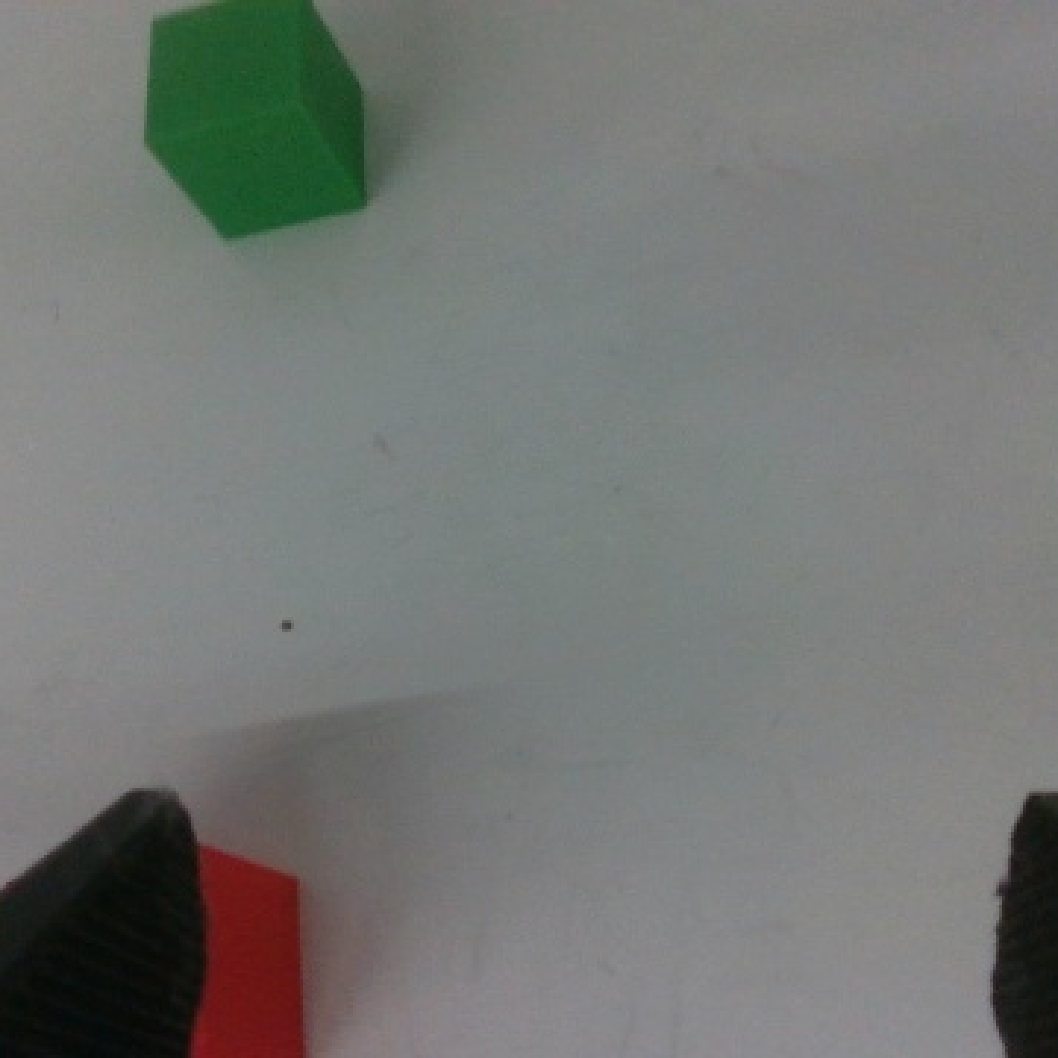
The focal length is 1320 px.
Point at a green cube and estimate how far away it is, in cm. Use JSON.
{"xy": [260, 116], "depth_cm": 39.1}
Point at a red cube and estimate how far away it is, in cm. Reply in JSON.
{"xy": [245, 962], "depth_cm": 31.0}
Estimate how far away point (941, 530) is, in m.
0.333
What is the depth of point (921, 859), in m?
0.302
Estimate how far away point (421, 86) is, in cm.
45.0
